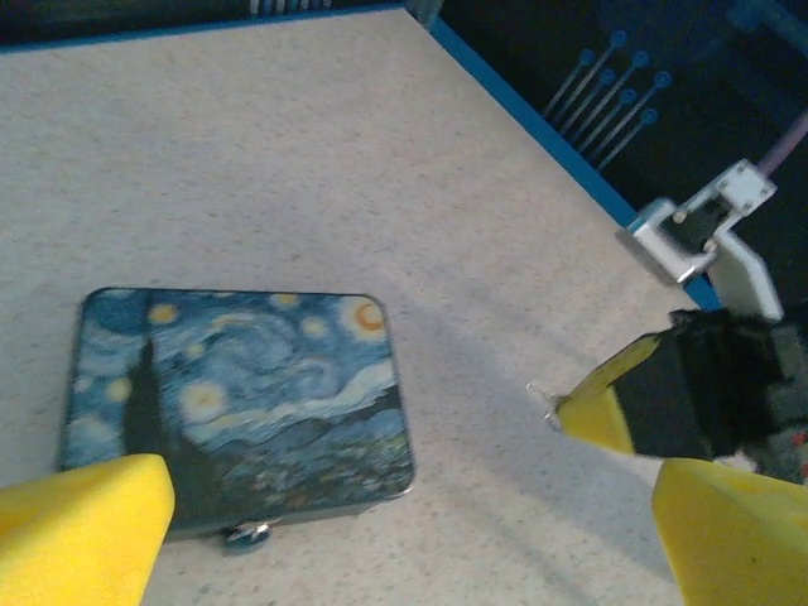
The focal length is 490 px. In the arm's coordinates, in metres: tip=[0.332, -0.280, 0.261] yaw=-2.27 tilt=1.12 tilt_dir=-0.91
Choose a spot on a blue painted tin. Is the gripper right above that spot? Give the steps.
Blue painted tin: pixel (240, 398)
Spot straight below the gripper: (249, 584)
Gap right in the image ≈ -0.028 m
Gap up in the image ≈ 0.082 m
Image right, in the arm's axes = (cos(yaw), sin(yaw)) = (cos(-2.27), sin(-2.27)) = (-0.644, -0.765)
Image up, in the arm's axes = (-sin(yaw), cos(yaw)) = (0.765, -0.644)
Move = gap right · image right + gap up · image up = -0.028 · (-0.644, -0.765) + 0.082 · (0.765, -0.644) = (0.081, -0.031) m
Goal = tip + move = (0.332, -0.280) + (0.081, -0.031) = (0.413, -0.311) m
Length of the move = √(0.081² + (-0.031)²) = 0.087 m
Lined up (within 0.02 m)? 0.087 ≥ 0.02, so no
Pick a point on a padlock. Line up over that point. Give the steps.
Padlock: pixel (246, 537)
Spot straight below the gripper: (249, 584)
Gap right in the image ≈ -0.009 m
Gap up in the image ≈ 0.020 m
Image right, in the arm's axes = (cos(yaw), sin(yaw)) = (cos(-2.27), sin(-2.27)) = (-0.644, -0.765)
Image up, in the arm's axes = (-sin(yaw), cos(yaw)) = (0.765, -0.644)
Move = gap right · image right + gap up · image up = -0.009 · (-0.644, -0.765) + 0.020 · (0.765, -0.644) = (0.021, -0.006) m
Goal = tip + move = (0.332, -0.280) + (0.021, -0.006) = (0.353, -0.286) m
Length of the move = √(0.021² + (-0.006)²) = 0.022 m
Lined up before moving (within 0.02 m)? 0.022 ≥ 0.02, so no
